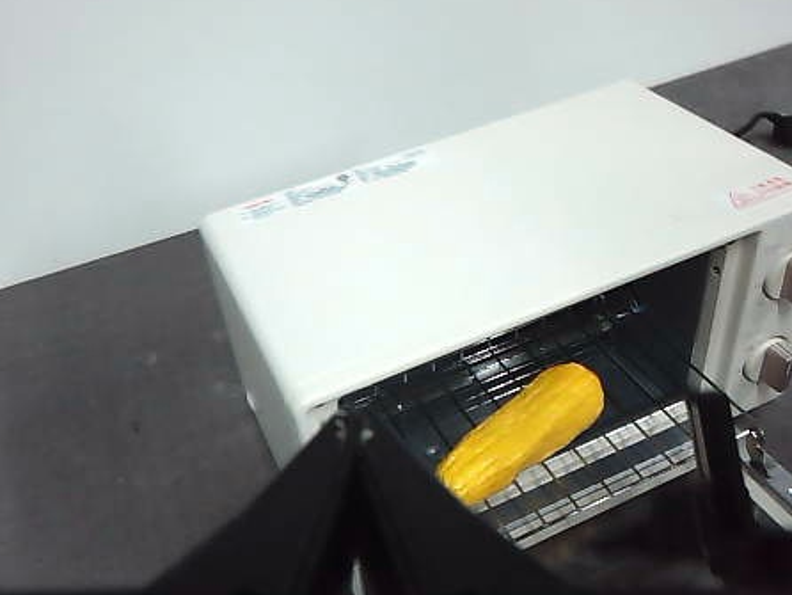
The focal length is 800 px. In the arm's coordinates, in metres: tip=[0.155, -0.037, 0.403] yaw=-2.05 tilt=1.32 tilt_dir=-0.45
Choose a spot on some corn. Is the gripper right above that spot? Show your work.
Corn: pixel (522, 428)
Where the gripper would land: below the image
Error right in the image ≈ 0.069 m
Error up in the image ≈ 0.260 m
Image right, in the arm's axes = (cos(yaw), sin(yaw)) = (cos(-2.05), sin(-2.05)) = (-0.461, -0.887)
Image up, in the arm's axes = (-sin(yaw), cos(yaw)) = (0.887, -0.461)
Move = error right × image right + error up × image up = 0.069 × (-0.461, -0.887) + 0.260 × (0.887, -0.461) = (0.199, -0.181) m
New position = tip + move = (0.155, -0.037) + (0.199, -0.181) = (0.354, -0.218) m
Length of the move = √(0.199² + (-0.181)²) = 0.269 m
Lined up (within 0.02 m)? 0.269 ≥ 0.02, so no
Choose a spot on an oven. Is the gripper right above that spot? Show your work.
Oven: pixel (483, 226)
Where the gripper would land: below the image
Error right in the image ≈ 0.059 m
Error up in the image ≈ 0.344 m
Image right, in the arm's axes = (cos(yaw), sin(yaw)) = (cos(-2.05), sin(-2.05)) = (-0.461, -0.887)
Image up, in the arm's axes = (-sin(yaw), cos(yaw)) = (0.887, -0.461)
Move = error right × image right + error up × image up = 0.059 × (-0.461, -0.887) + 0.344 × (0.887, -0.461) = (0.278, -0.211) m
New position = tip + move = (0.155, -0.037) + (0.278, -0.211) = (0.433, -0.248) m
Length of the move = √(0.278² + (-0.211)²) = 0.349 m
Lined up (within 0.02 m)? 0.349 ≥ 0.02, so no
